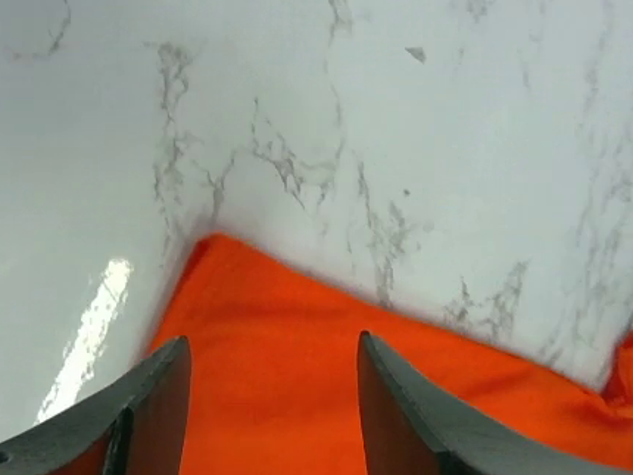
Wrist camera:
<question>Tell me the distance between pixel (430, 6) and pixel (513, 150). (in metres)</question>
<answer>About 0.094 metres.</answer>
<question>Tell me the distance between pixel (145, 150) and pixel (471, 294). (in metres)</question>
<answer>About 0.202 metres.</answer>
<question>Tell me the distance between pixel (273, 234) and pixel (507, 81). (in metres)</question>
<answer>About 0.145 metres.</answer>
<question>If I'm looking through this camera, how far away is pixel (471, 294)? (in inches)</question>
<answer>About 12.9 inches.</answer>
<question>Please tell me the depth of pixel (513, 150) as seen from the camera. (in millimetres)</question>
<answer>About 314 millimetres.</answer>
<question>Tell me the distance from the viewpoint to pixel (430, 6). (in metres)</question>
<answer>About 0.258 metres.</answer>
